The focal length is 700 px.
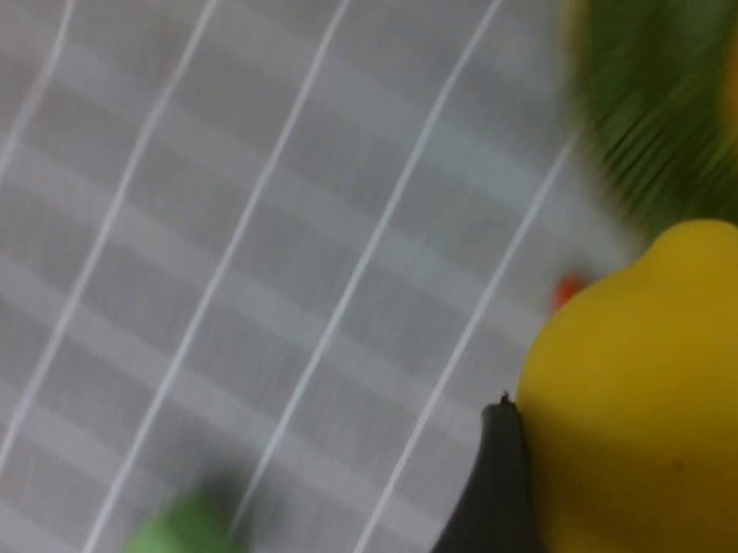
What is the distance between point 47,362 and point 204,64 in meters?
0.139

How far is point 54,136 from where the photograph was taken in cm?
30.3

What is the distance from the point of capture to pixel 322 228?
27.8 cm

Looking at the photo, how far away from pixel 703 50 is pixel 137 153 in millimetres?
221

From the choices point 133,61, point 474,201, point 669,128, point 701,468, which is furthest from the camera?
point 133,61

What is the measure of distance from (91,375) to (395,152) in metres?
0.155

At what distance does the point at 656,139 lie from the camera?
0.239m

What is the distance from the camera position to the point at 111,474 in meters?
0.297

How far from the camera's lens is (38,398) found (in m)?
0.305

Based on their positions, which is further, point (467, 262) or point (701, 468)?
point (467, 262)

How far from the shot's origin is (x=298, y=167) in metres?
0.278

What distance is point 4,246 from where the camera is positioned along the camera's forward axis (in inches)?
12.13

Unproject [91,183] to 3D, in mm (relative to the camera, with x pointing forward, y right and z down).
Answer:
(299, -112, -38)

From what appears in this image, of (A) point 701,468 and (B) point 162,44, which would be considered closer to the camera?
(A) point 701,468

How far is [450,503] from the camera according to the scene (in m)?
0.267

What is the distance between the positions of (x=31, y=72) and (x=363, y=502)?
0.730 feet

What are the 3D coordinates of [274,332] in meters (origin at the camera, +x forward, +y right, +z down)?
(0.282, -0.038, 0.023)
